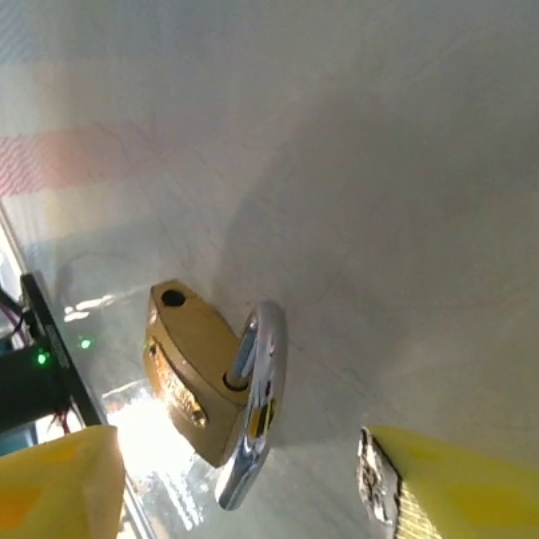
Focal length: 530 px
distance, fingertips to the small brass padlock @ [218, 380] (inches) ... 2
